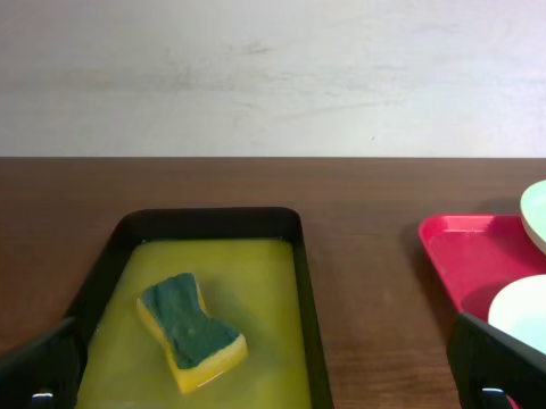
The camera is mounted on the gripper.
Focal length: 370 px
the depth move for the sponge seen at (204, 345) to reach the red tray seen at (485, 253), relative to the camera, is farther
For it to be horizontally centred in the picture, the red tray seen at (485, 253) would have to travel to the left.
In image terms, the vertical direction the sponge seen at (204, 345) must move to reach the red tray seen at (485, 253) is up.
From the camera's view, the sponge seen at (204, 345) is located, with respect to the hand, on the left.
